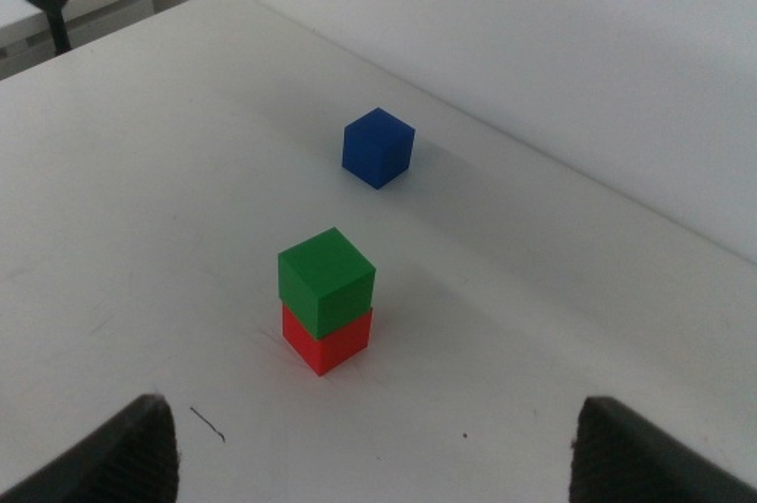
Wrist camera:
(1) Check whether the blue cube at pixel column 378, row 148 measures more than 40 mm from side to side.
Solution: Yes.
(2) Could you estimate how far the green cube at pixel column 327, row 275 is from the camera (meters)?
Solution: About 0.454 m.
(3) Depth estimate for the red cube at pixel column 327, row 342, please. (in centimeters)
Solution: About 48.8 cm.
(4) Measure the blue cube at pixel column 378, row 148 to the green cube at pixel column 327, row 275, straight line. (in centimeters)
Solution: About 22.3 cm.
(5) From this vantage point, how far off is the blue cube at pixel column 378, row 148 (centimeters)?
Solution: About 63.6 cm.
